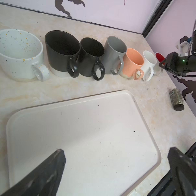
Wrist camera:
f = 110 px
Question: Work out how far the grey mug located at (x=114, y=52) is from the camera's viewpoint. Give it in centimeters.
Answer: That's 36.1 centimeters.

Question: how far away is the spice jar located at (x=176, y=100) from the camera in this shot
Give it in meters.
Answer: I'd estimate 0.489 meters.

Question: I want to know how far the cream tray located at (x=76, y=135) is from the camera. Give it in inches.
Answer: Estimated at 12.3 inches.

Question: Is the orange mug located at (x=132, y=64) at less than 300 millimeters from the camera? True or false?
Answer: False

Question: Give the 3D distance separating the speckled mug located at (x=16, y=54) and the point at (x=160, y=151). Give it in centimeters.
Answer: About 52.4 centimeters apart.

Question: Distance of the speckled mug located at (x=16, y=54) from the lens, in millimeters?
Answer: Looks like 339 millimeters.

